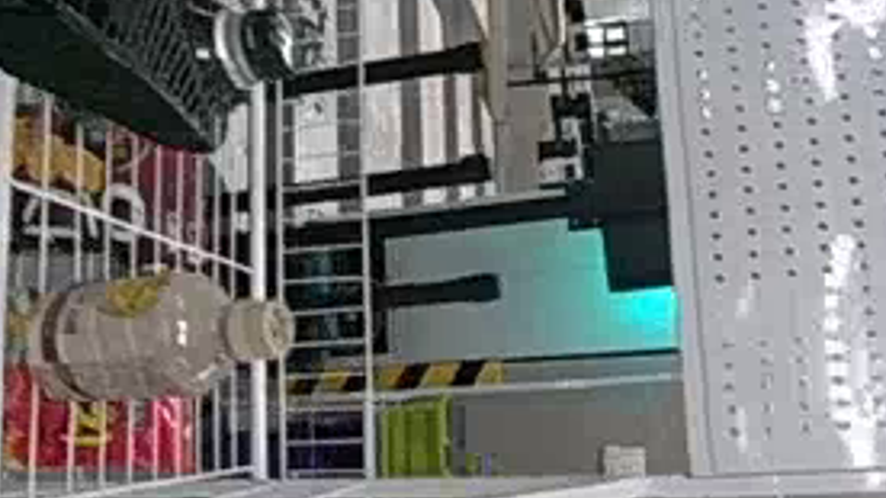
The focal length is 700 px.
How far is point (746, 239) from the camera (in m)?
0.511
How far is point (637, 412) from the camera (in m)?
2.103
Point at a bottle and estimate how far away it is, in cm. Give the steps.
Location: (136, 338)
Edge pixels: (29, 339), (292, 329)
Span in pixels = sqrt((292 - 29)^2 + (339 - 329)^2) = 263 px
Physical span ≈ 12.6 cm
Distance = focal length * physical span / span in pixels = 700 * 12.6 / 263 = 33.5 cm
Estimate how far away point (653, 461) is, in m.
2.076
